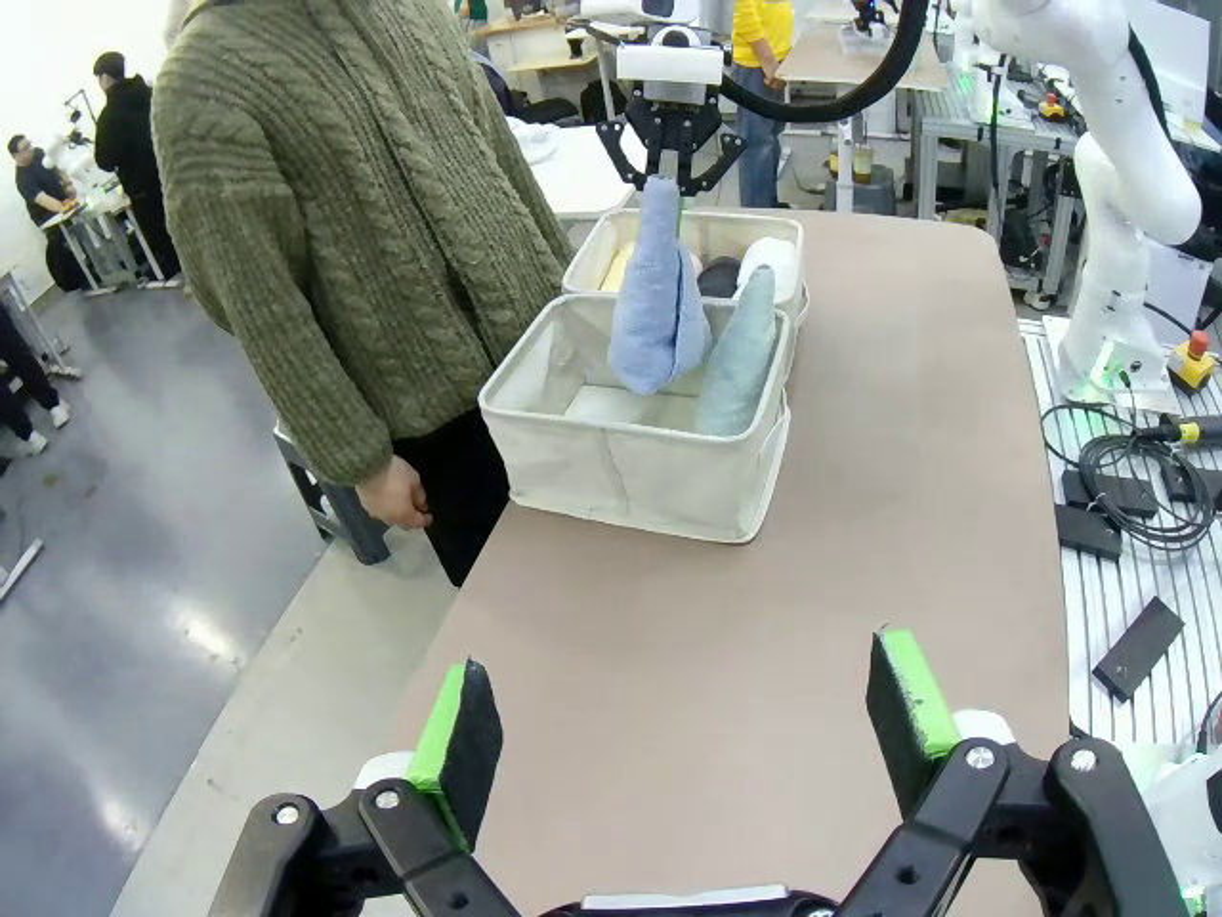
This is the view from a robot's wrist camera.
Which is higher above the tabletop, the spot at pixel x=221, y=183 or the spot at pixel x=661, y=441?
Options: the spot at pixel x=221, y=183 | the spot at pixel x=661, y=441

the spot at pixel x=221, y=183

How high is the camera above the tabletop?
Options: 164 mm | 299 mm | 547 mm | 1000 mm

547 mm

